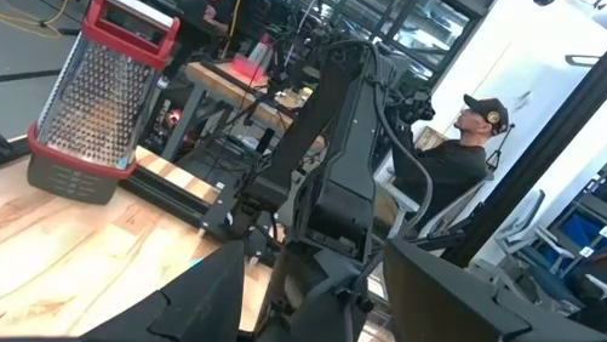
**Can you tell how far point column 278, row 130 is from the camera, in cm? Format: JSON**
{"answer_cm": 194.7}

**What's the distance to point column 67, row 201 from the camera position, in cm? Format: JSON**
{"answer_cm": 57.5}

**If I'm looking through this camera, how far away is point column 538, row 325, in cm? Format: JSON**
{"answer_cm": 6.1}

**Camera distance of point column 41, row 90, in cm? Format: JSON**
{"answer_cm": 274.5}

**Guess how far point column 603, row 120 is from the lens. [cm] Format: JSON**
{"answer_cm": 396.7}

